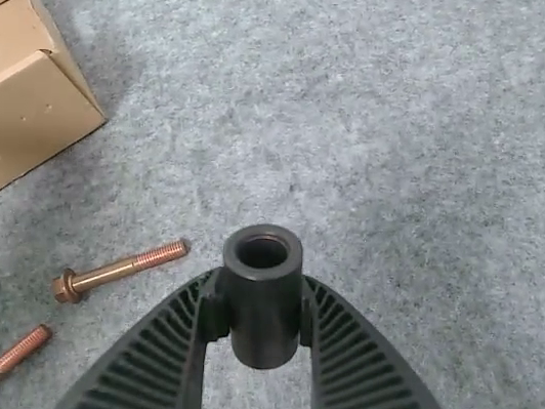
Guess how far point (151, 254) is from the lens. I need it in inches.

10.4

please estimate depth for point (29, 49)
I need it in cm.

37.2

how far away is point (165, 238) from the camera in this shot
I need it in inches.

10.9

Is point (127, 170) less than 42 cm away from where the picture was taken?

Yes.

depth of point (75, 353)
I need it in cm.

25.8

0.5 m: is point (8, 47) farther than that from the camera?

No.

